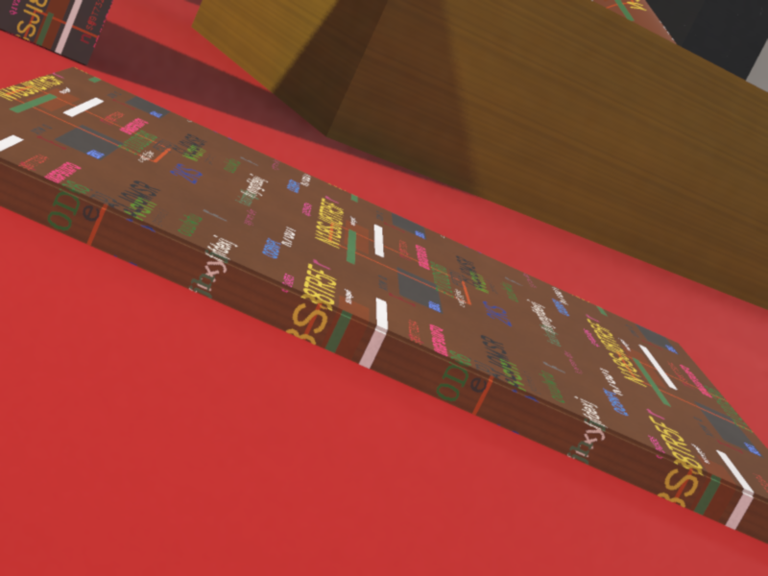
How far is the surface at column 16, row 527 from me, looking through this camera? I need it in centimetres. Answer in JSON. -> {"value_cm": 16.4}
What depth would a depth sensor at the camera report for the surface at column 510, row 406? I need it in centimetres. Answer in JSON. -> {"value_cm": 30.3}
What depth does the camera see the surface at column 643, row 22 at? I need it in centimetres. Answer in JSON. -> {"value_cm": 86.0}
